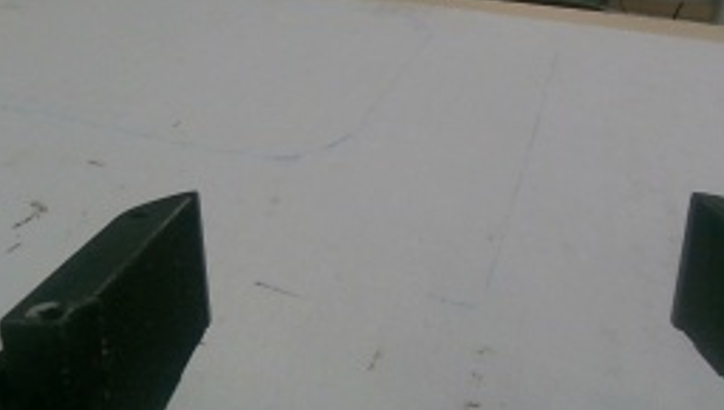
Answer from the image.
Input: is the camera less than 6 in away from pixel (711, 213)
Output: yes
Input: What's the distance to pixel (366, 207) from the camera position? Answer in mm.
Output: ~217 mm
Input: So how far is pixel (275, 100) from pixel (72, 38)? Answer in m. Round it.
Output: ~0.15 m
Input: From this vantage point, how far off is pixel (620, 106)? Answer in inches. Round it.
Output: ~11 in
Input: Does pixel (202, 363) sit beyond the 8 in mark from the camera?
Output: no
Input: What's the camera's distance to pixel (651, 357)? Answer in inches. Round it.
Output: ~6 in
